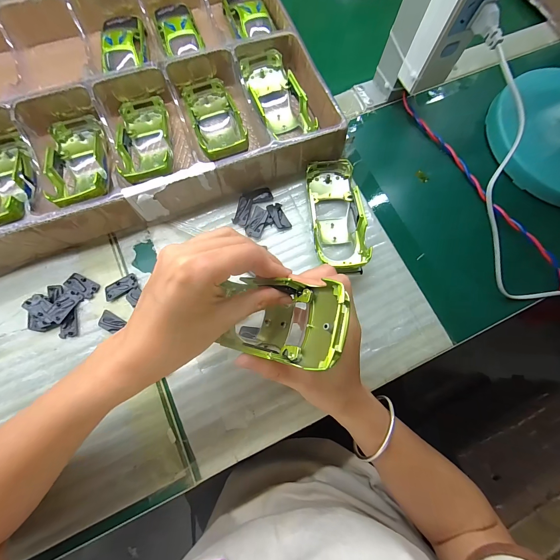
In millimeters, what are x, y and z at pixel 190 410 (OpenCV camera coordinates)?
(-86, 125, 262)

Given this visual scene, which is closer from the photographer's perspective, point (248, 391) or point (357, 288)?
point (248, 391)

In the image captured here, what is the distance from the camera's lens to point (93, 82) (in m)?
0.294

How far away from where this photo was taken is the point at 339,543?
195 mm

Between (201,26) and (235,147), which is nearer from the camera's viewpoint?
(235,147)

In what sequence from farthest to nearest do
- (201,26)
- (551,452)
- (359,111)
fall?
(551,452) > (201,26) > (359,111)

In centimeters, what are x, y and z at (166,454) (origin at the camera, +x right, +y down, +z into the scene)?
(-10.5, 16.1, 25.3)

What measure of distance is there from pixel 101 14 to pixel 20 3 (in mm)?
84

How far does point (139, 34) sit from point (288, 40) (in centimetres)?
19.1

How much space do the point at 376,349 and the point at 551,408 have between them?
0.674 meters

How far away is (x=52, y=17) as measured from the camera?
34.9 cm

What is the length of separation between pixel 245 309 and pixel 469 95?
0.427 m

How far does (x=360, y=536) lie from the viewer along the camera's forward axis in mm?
196

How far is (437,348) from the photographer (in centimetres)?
28.0

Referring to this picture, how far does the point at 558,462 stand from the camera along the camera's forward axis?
1.572ft

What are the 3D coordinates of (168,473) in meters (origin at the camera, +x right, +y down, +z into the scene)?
(-0.101, 0.176, 0.248)

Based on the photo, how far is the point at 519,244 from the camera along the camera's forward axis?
0.292 metres

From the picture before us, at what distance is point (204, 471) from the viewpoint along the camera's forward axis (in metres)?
0.248

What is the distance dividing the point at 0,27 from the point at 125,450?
0.489m

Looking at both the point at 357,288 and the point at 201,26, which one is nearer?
the point at 357,288

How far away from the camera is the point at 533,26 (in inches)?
16.43

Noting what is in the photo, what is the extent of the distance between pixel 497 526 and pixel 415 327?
19.1cm

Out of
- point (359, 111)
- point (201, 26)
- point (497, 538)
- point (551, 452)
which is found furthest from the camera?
point (551, 452)
